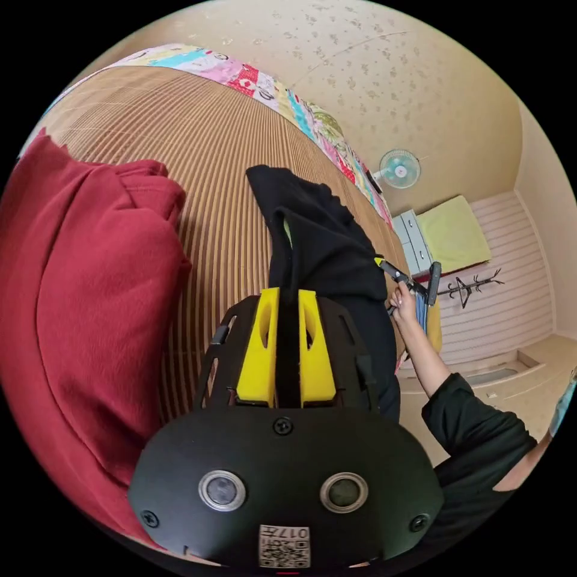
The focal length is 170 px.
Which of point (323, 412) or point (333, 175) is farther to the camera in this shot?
point (333, 175)

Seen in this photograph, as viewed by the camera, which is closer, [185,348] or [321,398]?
[321,398]

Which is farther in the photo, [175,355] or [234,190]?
[234,190]

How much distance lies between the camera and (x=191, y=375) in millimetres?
144

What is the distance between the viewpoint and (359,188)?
84.9 centimetres

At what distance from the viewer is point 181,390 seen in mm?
133

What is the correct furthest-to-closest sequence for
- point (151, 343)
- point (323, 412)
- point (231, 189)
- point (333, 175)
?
point (333, 175) → point (231, 189) → point (151, 343) → point (323, 412)

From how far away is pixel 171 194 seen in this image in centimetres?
11.9

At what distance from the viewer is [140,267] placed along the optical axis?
0.279 feet

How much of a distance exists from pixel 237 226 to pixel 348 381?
0.226 m

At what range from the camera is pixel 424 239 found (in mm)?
1910

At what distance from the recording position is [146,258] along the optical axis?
0.089 metres

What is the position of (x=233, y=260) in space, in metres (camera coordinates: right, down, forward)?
(-0.072, -0.043, 0.207)

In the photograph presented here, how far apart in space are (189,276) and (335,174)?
2.404ft

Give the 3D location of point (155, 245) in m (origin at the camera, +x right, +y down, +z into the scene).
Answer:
(-0.095, -0.035, 0.095)

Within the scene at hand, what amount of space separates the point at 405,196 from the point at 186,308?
8.949ft

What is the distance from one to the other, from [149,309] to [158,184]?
0.118 metres

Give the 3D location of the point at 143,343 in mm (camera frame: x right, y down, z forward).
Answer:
(-88, 29, 76)

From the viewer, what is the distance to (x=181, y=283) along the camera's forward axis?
154 millimetres

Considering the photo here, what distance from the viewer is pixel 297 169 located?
0.382 metres

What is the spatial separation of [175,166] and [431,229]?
2.976 m

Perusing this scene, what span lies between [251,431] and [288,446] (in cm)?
1.3

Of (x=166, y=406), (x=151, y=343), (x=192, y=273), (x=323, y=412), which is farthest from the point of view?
(x=192, y=273)
